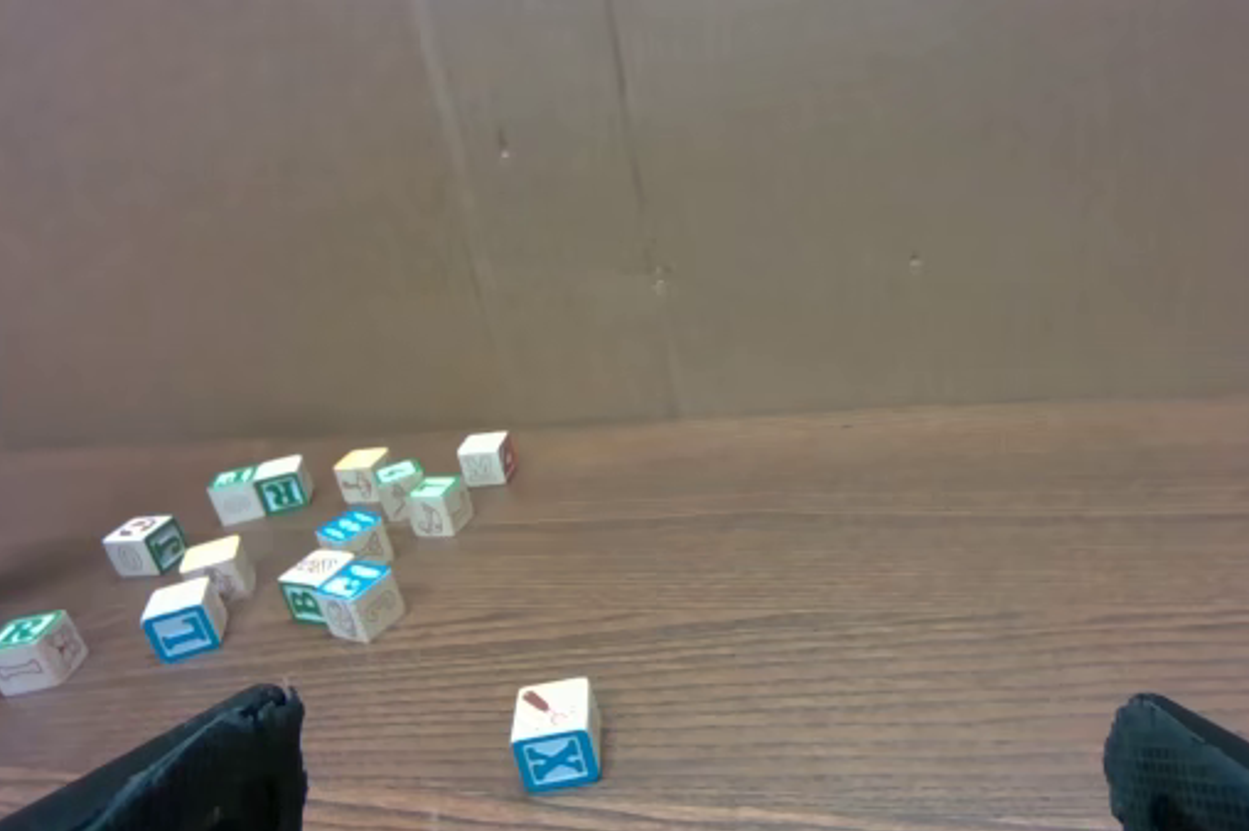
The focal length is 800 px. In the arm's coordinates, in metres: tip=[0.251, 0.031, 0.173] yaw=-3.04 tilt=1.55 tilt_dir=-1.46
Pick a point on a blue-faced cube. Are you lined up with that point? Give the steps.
Blue-faced cube: at (360, 593)
Going straight down, the gripper lands: below the image
Gap right in the image: about -0.219 m
Gap up in the image: about 0.272 m
Image right, in the arm's axes = (cos(yaw), sin(yaw)) = (cos(-3.04), sin(-3.04)) = (-0.995, -0.101)
Image up, in the arm's axes = (-sin(yaw), cos(yaw)) = (0.101, -0.995)
Move = gap right * image right + gap up * image up = -0.219 * (-0.995, -0.101) + 0.272 * (0.101, -0.995) = (0.245, -0.249) m
Target = tip + move = (0.251, 0.031) + (0.245, -0.249) = (0.496, -0.218) m
Distance to move = sqrt(0.245^2 + (-0.249)^2) = 0.349 m
Lined up (within 0.02 m)? 0.349 >= 0.02, so no
